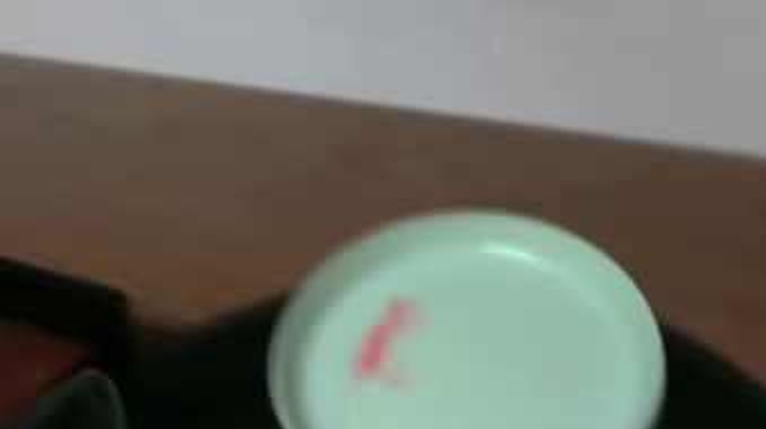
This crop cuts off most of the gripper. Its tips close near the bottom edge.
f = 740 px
Query: From the wrist camera view, how far is the pale mint plate at (x=466, y=357) from the fingertips?
A) 5.5 inches B) 11.4 inches
Result: B
